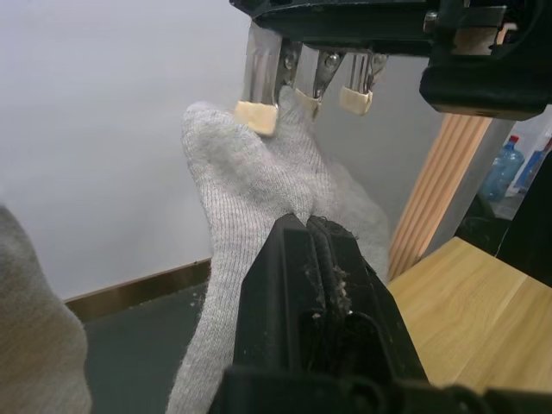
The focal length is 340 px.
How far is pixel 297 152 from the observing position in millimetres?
125

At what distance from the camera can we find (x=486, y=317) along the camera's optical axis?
350 millimetres

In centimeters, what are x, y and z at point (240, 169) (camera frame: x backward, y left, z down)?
(-10.9, 1.2, -1.2)

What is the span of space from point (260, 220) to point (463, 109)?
61 millimetres

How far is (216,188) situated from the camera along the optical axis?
109mm

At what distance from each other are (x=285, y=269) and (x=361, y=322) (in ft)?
0.06

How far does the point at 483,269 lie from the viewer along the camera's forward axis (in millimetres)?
420

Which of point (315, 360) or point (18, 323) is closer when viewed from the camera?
point (315, 360)

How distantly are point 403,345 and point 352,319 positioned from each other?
0.035 ft

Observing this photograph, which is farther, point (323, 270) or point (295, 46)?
point (295, 46)

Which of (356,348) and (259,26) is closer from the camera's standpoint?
(356,348)

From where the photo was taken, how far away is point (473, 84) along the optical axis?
7.6cm

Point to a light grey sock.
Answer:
[258, 185]

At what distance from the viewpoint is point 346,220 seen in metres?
0.13

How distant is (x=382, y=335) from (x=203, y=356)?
4.7 cm

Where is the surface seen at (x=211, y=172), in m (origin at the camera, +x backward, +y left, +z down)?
(-0.111, 0.021, -0.011)

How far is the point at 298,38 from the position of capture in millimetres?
106

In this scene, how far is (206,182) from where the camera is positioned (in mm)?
110
